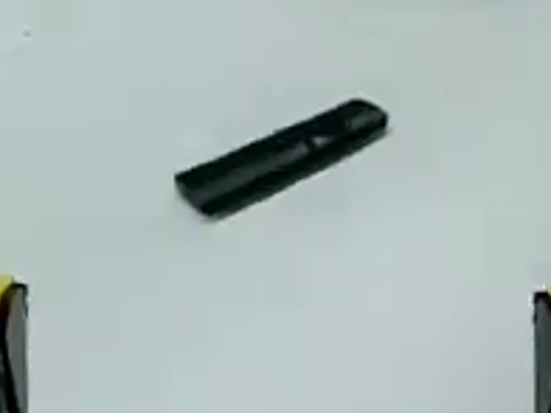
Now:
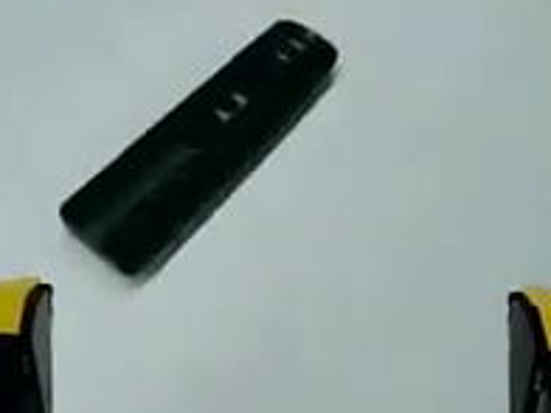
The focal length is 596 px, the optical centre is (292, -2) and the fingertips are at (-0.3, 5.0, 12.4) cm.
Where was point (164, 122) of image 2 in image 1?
[252, 144]
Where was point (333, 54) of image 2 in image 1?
[385, 118]
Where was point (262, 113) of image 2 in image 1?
[324, 144]
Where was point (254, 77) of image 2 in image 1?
[324, 125]
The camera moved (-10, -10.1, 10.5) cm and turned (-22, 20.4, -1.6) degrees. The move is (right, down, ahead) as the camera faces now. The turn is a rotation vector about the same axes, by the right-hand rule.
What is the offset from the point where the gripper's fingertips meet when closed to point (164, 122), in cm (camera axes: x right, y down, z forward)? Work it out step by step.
Same point in image 1: (252, 144)
Lens distortion: small
Corrected for the turn = (252, 144) rotated by (22, -20.4, 1.6) degrees = (23, -93)
Parallax in y = -93 - 122 = -215 px
Pixels from centre = -93 - (-2) = -91 px
Depth = (focal length * move down - pixels from centre * move ahead) / parallax = (596 * (-10.1) - (-91) * 10.5) / (-215) = (-6019.6 - (-955.5)) / (-215) = -5064.1 / (-215) = 23.6 cm
Right of the camera ≈ -5.2 cm
Down from the camera ≈ 5.0 cm
Offset = (right, down, depth) - fingertips = (-5.2, 5.0, 23.6) - (-0.3, 5.0, 12.4) = (-4.9, 0.0, 11.2) cm
If I closed now, would that point be between the fingertips? no
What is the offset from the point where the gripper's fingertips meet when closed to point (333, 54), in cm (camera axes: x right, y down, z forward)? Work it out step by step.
Same point in image 1: (385, 118)
Lens distortion: small
Corrected for the turn = (385, 118) rotated by (22, -20.4, 1.6) degrees = (168, -117)
Parallax in y = -117 - 54 = -171 px
Pixels from centre = -117 - (-2) = -115 px
Depth = (focal length * move down - pixels from centre * move ahead) / parallax = (596 * (-10.1) - (-115) * 10.5) / (-171) = (-6019.6 - (-1207.5)) / (-171) = -4812.1 / (-171) = 28.1 cm
Right of the camera = (x - centre x) * depth / focal length = (333 - 292) * 28.1 / 596 = 1.9 cm
Down from the camera = (y - centre y) * depth / focal length = (54 - (-2)) * 28.1 / 596 = 2.6 cm
Offset = (right, down, depth) - fingertips = (1.9, 2.6, 28.1) - (-0.3, 5.0, 12.4) = (2.2, -2.4, 15.7) cm
If I closed now, would that point be between the fingertips? no
